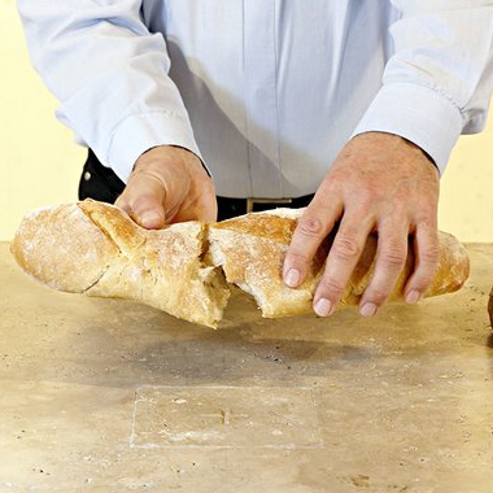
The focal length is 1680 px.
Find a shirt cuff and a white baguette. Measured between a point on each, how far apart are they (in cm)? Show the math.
Shirt cuff: at (415, 118), depth ≈ 154.2 cm
White baguette: at (190, 262), depth ≈ 147.6 cm
Offset in the image plane ≈ 24.4 cm
Depth offset = 154.2 − 147.6 = 6.6 cm
Straight-line distance = √(offset in the image plane² + depth offset²) = √(24.4² + 6.6²) = 25.3 cm
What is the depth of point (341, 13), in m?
1.728
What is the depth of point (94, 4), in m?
1.726
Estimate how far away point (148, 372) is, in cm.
152.3
